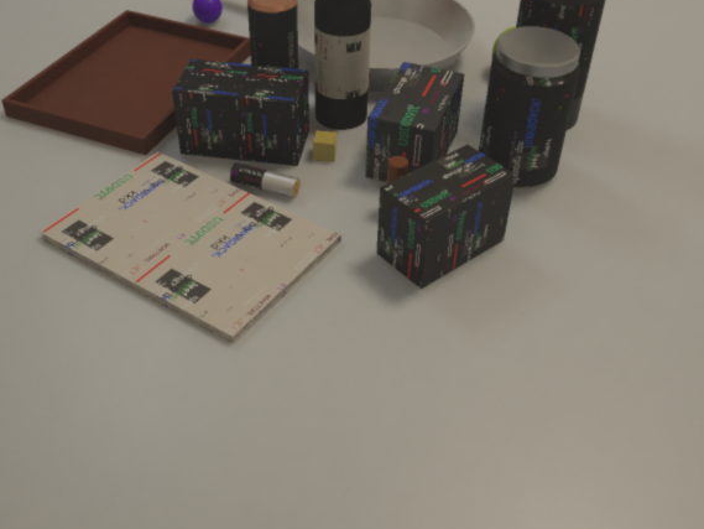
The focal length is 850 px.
lens-to-book near <193, 243> distance - 797 millimeters
farthest of the ball near <207, 8> and the spot at pixel <0, 498> - the ball near <207, 8>
the cube near <324, 146> camera depth - 901 millimeters
the spot at pixel <300, 134> depth from viewpoint - 895 millimeters
which nearer the spot at pixel <527, 86> vs the spot at pixel <386, 40> - the spot at pixel <527, 86>
the box near <243, 112> camera distance - 870 millimeters
the spot at pixel <631, 78> observed depth - 1061 millimeters
